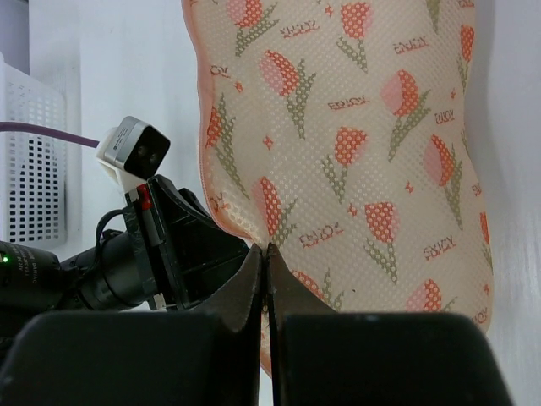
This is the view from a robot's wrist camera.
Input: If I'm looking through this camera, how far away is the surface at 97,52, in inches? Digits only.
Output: 20.7
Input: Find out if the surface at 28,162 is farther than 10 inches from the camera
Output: yes
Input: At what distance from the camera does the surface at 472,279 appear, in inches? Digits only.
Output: 7.8
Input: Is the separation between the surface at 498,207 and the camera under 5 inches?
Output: no
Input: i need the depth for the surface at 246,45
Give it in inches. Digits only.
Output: 7.6
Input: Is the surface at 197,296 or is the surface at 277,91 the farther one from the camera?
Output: surface at 197,296
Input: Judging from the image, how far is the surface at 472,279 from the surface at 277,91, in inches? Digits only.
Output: 6.4
